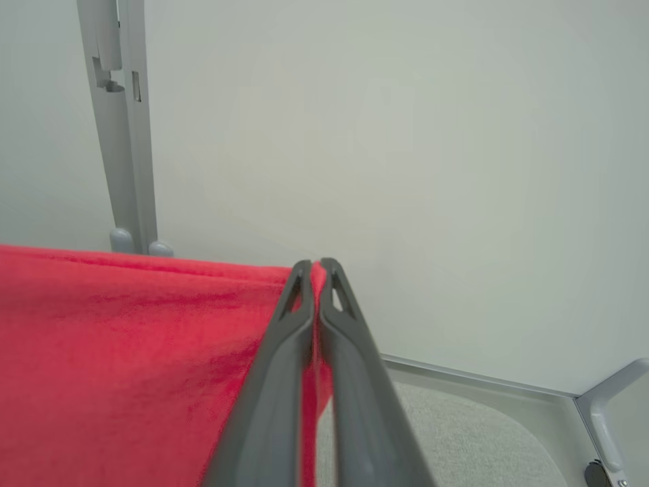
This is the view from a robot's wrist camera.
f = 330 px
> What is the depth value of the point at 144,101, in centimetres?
I'd estimate 39.8 centimeters.
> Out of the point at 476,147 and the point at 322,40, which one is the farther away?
It would be the point at 476,147.
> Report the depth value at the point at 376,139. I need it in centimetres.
Roughly 42.6 centimeters.
